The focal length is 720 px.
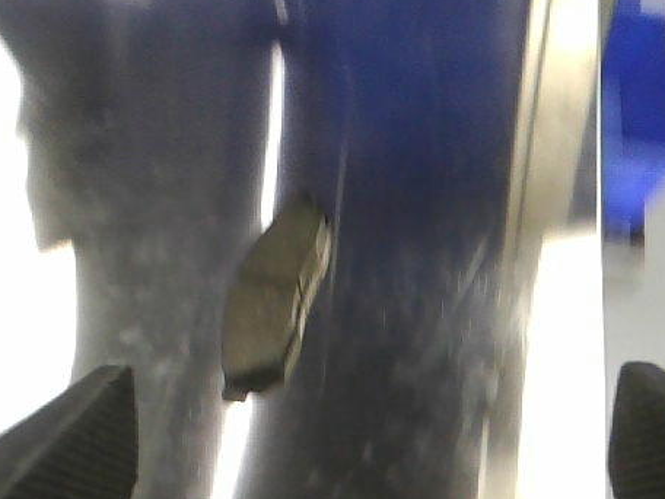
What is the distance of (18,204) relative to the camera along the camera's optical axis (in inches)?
15.52

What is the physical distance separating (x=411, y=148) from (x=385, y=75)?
0.059 metres

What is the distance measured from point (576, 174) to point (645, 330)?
923 millimetres

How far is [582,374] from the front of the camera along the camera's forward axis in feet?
1.007

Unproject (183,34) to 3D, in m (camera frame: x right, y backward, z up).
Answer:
(-0.094, -0.459, 0.135)

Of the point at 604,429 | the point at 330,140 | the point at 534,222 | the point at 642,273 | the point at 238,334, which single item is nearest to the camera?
the point at 604,429

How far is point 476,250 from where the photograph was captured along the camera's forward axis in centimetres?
34.7

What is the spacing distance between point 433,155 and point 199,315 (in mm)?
147

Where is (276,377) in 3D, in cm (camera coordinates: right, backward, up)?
(-2.5, -32.2, -5.7)

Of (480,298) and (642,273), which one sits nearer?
(480,298)

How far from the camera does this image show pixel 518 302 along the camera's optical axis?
32.9 centimetres

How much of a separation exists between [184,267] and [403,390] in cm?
12.5

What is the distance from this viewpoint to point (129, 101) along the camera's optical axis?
43.0cm

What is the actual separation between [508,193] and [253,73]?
171 mm

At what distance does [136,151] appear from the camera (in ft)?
1.334

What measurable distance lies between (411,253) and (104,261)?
15.3 centimetres

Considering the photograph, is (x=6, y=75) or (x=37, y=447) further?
(x=6, y=75)

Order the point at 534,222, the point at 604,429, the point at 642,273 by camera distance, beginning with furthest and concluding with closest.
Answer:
1. the point at 642,273
2. the point at 534,222
3. the point at 604,429

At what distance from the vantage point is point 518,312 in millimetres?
326

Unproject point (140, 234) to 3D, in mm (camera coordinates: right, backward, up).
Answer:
(-97, -374, 8)

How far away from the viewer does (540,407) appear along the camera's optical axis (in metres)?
0.300

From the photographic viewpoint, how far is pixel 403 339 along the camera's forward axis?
0.325 meters

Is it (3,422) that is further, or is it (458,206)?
(458,206)
